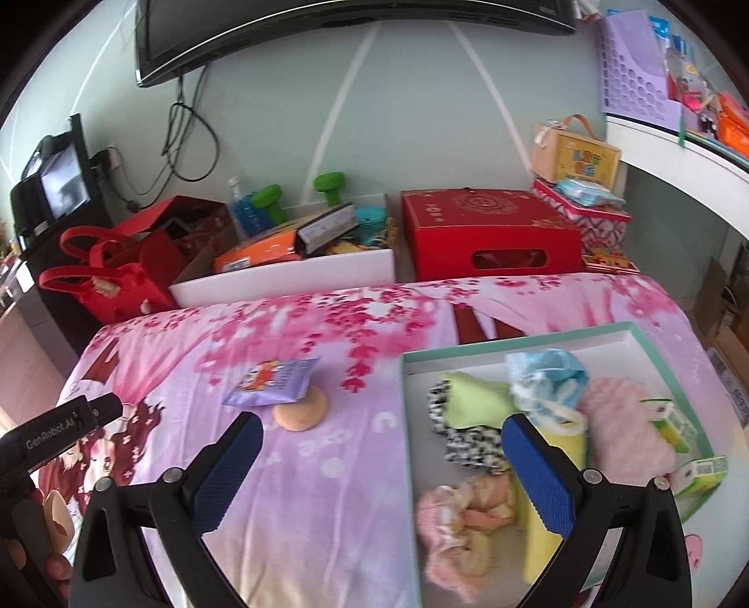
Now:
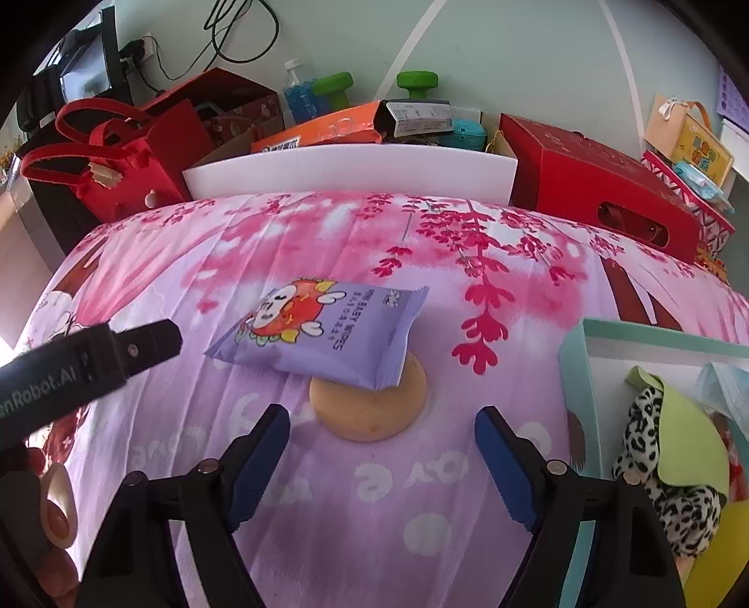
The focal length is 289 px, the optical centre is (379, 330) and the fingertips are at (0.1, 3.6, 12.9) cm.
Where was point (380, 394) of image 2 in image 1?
[303, 407]
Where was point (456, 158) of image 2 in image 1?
[350, 260]
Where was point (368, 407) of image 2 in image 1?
[300, 414]
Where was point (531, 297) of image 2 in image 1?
[388, 347]
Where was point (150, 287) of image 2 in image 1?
[172, 374]
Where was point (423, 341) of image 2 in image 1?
[325, 381]
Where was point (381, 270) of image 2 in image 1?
[305, 349]
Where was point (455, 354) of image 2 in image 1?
[341, 385]
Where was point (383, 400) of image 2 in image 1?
[306, 410]
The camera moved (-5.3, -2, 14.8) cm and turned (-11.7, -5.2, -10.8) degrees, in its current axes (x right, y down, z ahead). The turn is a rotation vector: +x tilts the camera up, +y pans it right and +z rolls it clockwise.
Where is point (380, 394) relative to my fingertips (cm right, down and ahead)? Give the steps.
In image 1: (303, 407)
Lens distortion: too large to triangulate
Estimated depth: about 11.8 cm
Right of the camera = (x - centre x) * depth / focal length = (380 - 379) * 11.8 / 289 = 0.0 cm
Down from the camera = (y - centre y) * depth / focal length = (394 - 330) * 11.8 / 289 = 2.6 cm
Offset = (right, down, depth) - fingertips = (0.0, 2.6, 11.8) - (0.1, 3.6, 12.9) = (-0.1, -1.0, -1.1) cm
Would closing now pinch that exact spot? maybe
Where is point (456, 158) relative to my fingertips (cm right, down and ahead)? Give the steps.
In image 1: (350, 260)
Lens distortion: too large to triangulate
Estimated depth: about 23.3 cm
Right of the camera: about 7.4 cm
Down from the camera: about -16.4 cm
Offset = (right, down, depth) - fingertips = (7.4, -16.4, 23.3) - (0.1, 3.6, 12.9) = (7.3, -20.0, 10.4) cm
Would closing now pinch that exact spot? no
